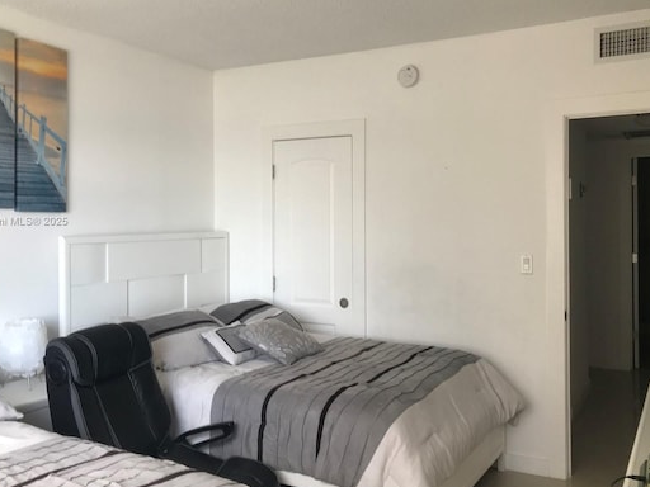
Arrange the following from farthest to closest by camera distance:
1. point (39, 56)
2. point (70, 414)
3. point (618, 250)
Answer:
point (618, 250)
point (39, 56)
point (70, 414)

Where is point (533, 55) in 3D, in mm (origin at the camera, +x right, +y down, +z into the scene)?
(1237, -1118, 3670)

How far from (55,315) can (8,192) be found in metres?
0.75

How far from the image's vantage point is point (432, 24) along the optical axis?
3611 millimetres

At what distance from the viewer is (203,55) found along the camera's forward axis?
14.0 ft

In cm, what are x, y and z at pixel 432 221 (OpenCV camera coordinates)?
(69, -14, 401)

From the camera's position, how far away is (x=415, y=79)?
13.1 feet

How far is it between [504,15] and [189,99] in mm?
2295

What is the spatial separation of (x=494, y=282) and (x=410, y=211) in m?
0.70

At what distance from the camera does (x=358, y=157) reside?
4234mm

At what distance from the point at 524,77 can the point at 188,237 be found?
96.9 inches

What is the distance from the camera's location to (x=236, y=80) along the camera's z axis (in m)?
4.68

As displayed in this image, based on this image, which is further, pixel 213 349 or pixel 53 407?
pixel 213 349

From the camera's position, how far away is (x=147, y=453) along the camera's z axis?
2.94 metres

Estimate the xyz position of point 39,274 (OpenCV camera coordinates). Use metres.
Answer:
(-1.59, 0.17, 3.44)

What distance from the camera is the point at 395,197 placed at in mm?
4128

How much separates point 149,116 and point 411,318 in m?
2.24

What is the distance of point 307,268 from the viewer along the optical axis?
4.48 metres

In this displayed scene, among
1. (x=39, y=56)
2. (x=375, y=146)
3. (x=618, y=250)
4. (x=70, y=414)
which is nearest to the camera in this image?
(x=70, y=414)

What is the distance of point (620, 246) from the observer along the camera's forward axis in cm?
638

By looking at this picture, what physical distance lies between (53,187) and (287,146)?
1680mm

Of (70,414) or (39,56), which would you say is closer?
(70,414)

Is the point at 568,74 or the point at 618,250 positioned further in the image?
the point at 618,250
